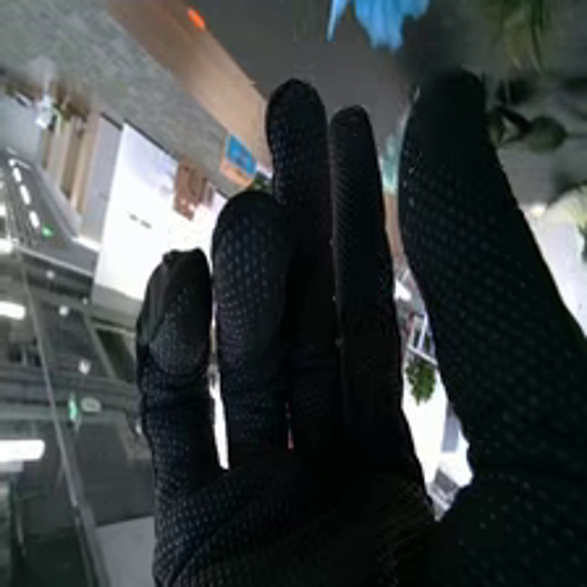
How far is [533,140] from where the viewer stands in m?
0.138

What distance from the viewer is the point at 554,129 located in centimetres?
13.2

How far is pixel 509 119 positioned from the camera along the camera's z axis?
0.461 feet

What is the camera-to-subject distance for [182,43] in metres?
0.243

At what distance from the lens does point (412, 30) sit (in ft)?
0.439

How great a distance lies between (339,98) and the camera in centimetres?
19.9

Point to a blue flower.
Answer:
(378,17)

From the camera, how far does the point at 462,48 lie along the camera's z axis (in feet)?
0.420
